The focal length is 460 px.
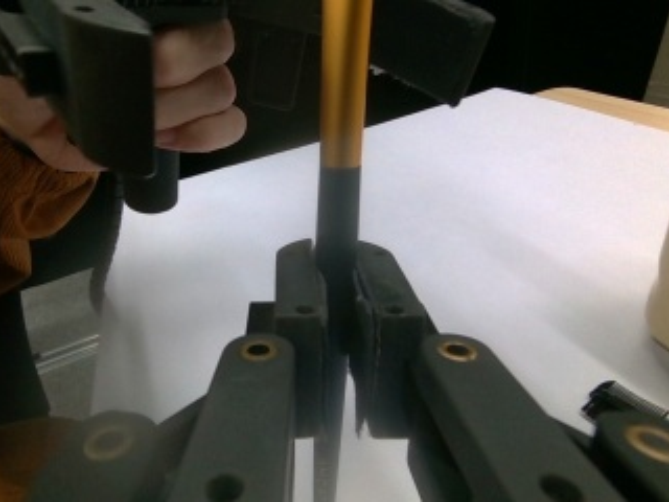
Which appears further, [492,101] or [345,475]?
[492,101]

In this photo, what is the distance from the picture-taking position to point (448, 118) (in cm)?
53.6

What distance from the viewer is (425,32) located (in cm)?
13.3

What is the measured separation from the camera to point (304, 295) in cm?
8.2

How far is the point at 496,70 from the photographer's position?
1029 millimetres

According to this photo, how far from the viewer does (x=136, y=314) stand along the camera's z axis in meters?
0.312

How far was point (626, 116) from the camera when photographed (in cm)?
51.9

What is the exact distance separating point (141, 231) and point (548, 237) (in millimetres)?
343

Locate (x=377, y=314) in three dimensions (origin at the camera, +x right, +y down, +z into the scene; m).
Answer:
(0.007, 0.011, 0.076)

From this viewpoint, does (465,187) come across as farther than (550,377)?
Yes

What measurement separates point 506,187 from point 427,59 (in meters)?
0.278

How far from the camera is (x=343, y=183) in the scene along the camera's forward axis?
85 millimetres

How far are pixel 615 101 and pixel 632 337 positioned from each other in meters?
0.423

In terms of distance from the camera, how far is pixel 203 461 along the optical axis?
47 millimetres

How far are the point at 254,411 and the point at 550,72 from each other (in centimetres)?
122.9

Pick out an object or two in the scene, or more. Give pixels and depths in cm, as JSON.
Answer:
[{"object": "brush", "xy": [343, 86], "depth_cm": 7.8}]

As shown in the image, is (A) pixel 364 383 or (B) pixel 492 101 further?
(B) pixel 492 101

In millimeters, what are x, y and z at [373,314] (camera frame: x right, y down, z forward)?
(6, 11, 78)
